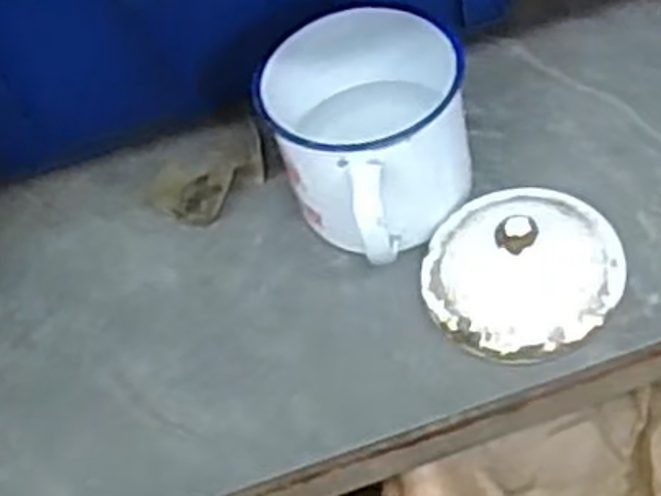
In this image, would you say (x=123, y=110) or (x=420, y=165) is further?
(x=123, y=110)

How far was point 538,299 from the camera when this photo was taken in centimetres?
49.0

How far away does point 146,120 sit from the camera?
25.53 inches

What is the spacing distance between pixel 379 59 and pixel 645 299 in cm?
19.5

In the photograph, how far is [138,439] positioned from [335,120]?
196mm

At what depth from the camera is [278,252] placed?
0.577 meters

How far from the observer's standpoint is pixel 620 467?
1.162 metres

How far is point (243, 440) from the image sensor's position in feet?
1.701

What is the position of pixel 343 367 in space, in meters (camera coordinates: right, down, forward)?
(0.008, 0.059, 0.525)

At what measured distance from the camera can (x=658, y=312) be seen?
1.649ft

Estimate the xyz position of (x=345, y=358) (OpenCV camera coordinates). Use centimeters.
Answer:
(0.9, 5.5, 52.8)

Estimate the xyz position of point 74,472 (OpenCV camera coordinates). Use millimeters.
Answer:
(-121, 106, 529)

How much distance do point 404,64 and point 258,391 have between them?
19.4 centimetres

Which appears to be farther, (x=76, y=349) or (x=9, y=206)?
(x=9, y=206)

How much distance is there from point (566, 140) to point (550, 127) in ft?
0.047

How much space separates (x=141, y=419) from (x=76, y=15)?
0.222 meters

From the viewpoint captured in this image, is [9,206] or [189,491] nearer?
[189,491]

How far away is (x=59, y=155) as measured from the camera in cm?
65.0

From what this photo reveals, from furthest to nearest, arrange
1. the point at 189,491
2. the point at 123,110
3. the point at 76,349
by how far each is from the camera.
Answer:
the point at 123,110 > the point at 76,349 > the point at 189,491

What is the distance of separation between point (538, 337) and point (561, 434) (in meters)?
0.705

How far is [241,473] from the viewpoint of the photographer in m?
0.508

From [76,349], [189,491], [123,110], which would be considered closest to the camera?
[189,491]

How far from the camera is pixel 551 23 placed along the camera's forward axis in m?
0.646
